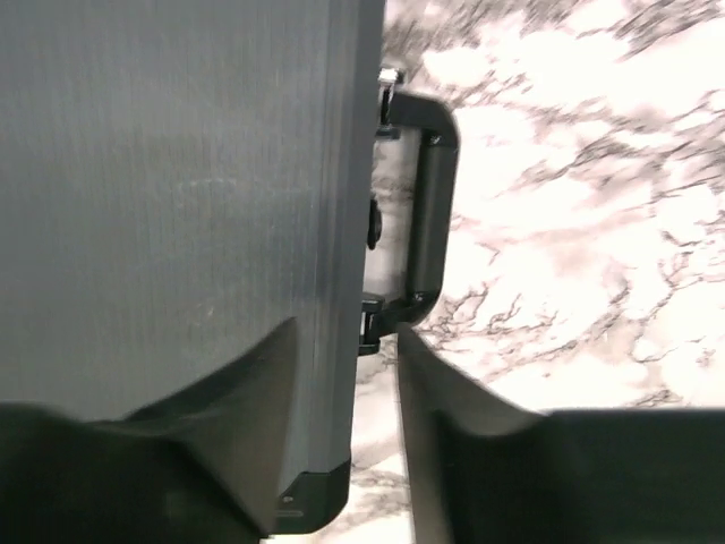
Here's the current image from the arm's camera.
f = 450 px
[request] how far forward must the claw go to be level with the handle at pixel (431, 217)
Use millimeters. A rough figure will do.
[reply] Around 111 mm.
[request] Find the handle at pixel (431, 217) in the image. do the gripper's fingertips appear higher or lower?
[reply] Lower.
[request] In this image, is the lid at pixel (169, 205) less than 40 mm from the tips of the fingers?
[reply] No.
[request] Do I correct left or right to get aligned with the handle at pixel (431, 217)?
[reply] Right.
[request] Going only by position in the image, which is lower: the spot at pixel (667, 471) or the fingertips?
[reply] The spot at pixel (667, 471).
